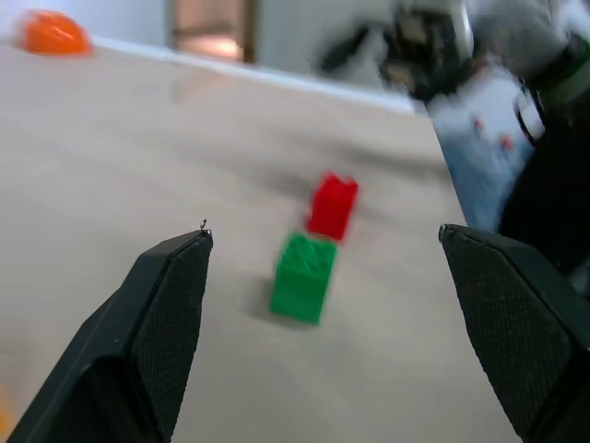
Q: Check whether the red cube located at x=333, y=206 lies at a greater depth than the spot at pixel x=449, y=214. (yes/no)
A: No
